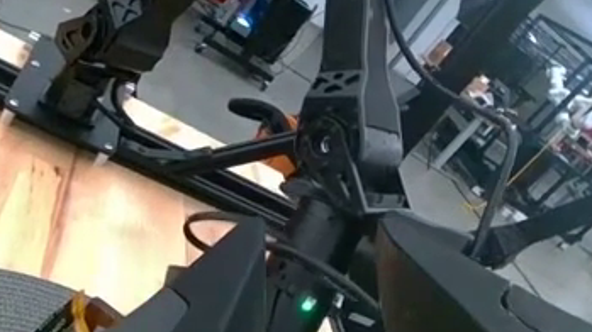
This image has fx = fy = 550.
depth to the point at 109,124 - 0.636 meters
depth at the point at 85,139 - 0.593 meters
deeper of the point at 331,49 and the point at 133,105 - the point at 133,105
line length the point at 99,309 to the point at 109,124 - 0.320 meters
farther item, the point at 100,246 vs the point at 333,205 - the point at 100,246
